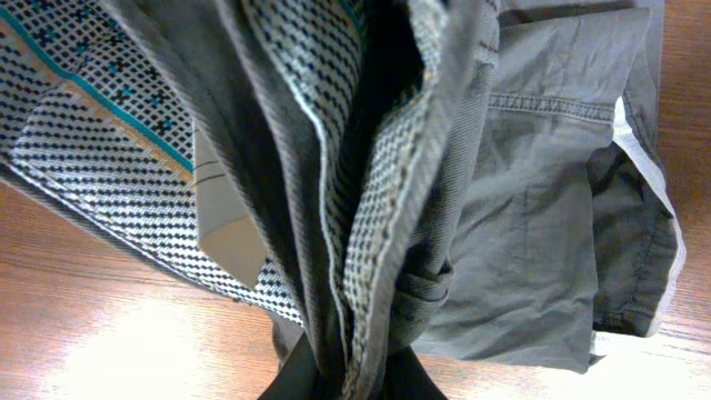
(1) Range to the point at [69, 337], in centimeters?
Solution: From the viewpoint of this photo, the point at [69, 337] is 33.5 centimeters away.
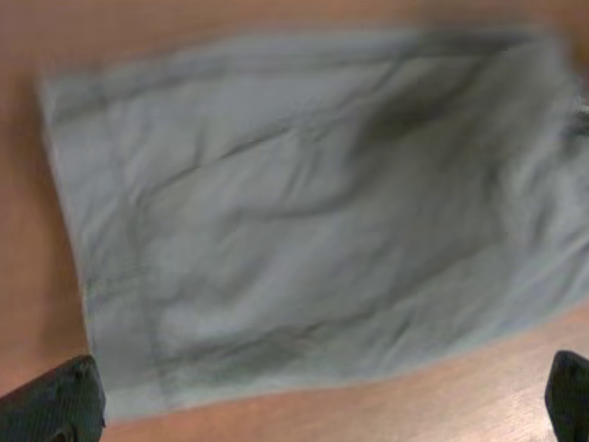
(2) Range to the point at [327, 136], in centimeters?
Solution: From the viewpoint of this photo, the point at [327, 136] is 37.3 centimeters away.
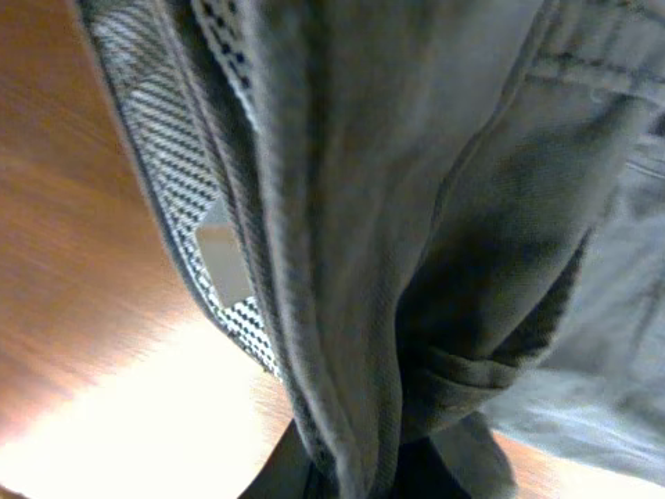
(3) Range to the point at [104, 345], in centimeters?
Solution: From the viewpoint of this photo, the point at [104, 345] is 46.4 centimeters away.
